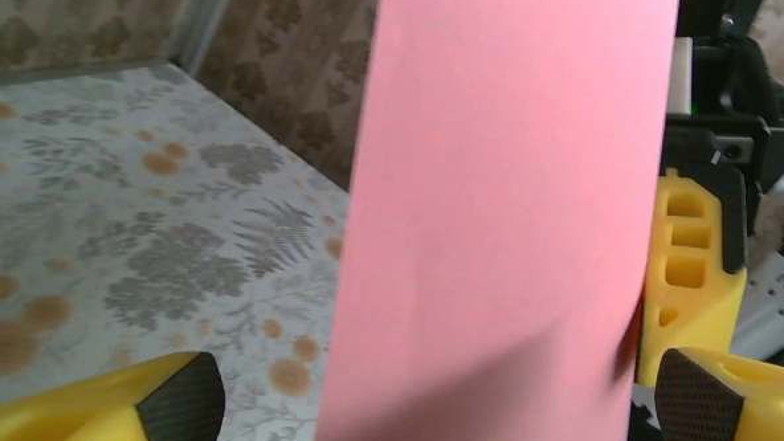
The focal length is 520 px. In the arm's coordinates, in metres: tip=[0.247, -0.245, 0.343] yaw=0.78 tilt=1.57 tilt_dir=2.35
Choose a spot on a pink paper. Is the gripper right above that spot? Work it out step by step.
Pink paper: at (442, 273)
Where the gripper would land: (438, 373)
Offset right in the image: about -0.009 m
Offset up in the image: about 0.006 m
Image right, in the arm's axes = (cos(yaw), sin(yaw)) = (cos(0.78), sin(0.78)) = (0.711, 0.703)
Image up, in the arm's axes = (-sin(yaw), cos(yaw)) = (-0.703, 0.711)
Move = offset right * image right + offset up * image up = -0.009 * (0.711, 0.703) + 0.006 * (-0.703, 0.711) = (-0.011, -0.002) m
Goal = tip + move = (0.247, -0.245) + (-0.011, -0.002) = (0.236, -0.247) m
Length of the move = sqrt((-0.011)^2 + (-0.002)^2) = 0.011 m
Lined up (within 0.02 m)? 0.011 < 0.02, so yes
